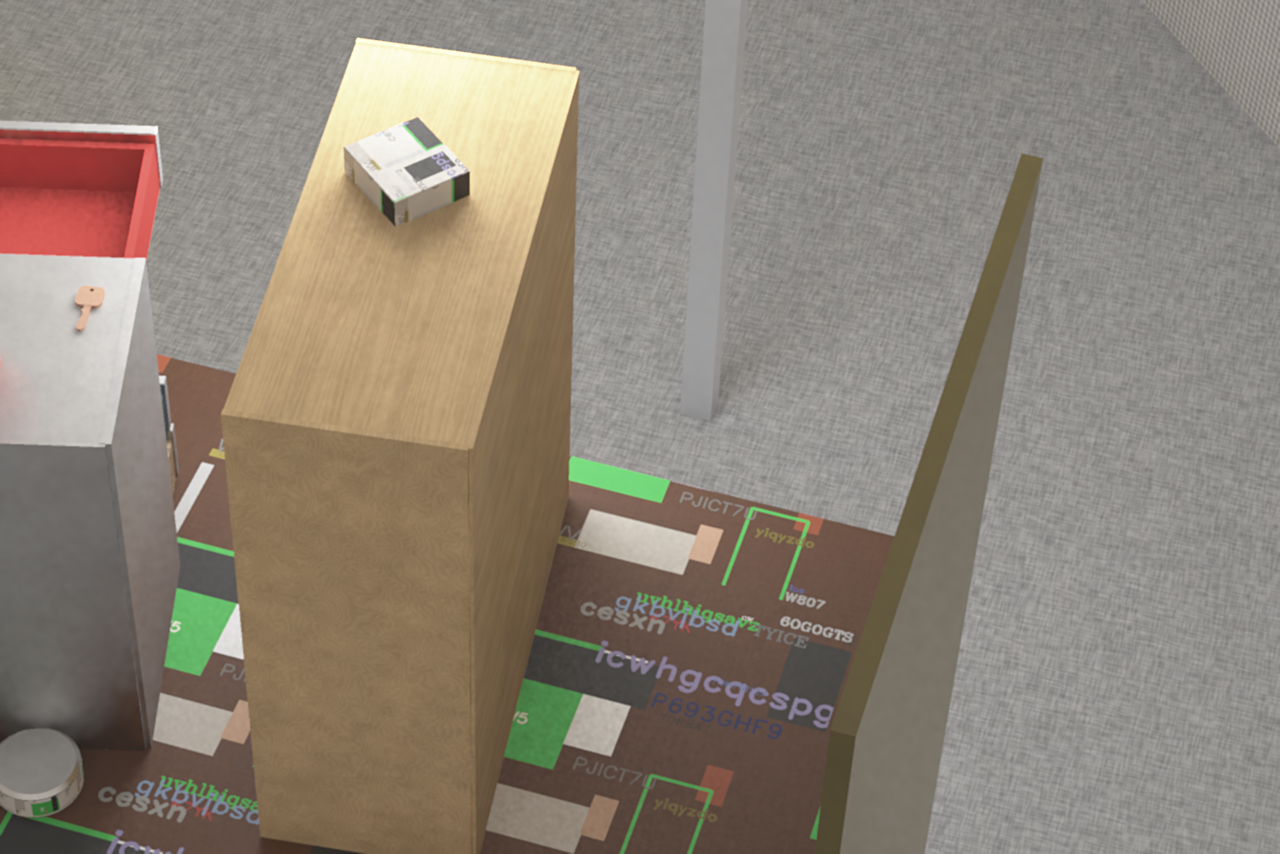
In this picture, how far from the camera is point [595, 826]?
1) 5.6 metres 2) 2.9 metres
2) 2.9 metres
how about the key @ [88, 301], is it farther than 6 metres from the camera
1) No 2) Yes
1) No
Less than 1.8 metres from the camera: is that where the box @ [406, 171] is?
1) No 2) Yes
1) No
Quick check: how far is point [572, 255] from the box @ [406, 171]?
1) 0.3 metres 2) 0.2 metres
1) 0.3 metres
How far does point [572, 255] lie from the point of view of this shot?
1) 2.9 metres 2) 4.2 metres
1) 2.9 metres
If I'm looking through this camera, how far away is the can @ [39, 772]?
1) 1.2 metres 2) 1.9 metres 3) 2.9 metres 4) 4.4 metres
3) 2.9 metres
